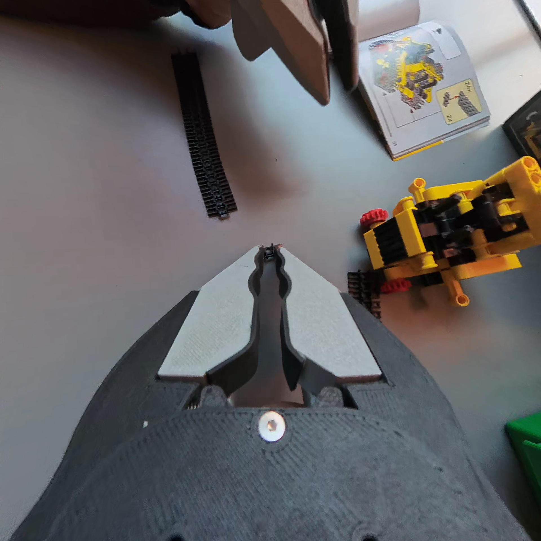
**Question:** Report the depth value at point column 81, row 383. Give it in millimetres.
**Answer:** 131

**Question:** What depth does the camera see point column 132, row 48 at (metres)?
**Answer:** 0.19

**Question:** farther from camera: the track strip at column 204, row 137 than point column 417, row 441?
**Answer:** yes

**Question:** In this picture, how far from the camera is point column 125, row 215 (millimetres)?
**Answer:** 156

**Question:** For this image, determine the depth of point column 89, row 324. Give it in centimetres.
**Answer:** 14

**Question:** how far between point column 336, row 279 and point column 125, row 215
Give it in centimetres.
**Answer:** 15

